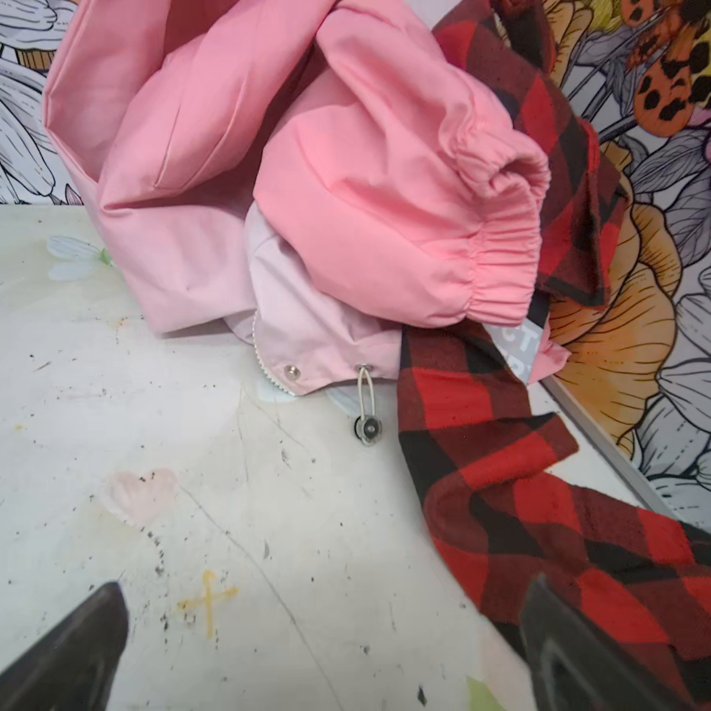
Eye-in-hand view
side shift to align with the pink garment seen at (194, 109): left 0.073 m
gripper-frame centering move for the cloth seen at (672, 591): right 0.164 m; down 0.080 m
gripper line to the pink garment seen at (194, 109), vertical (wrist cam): up 0.112 m
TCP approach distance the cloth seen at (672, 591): 0.060 m
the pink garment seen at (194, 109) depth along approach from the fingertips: 0.214 m
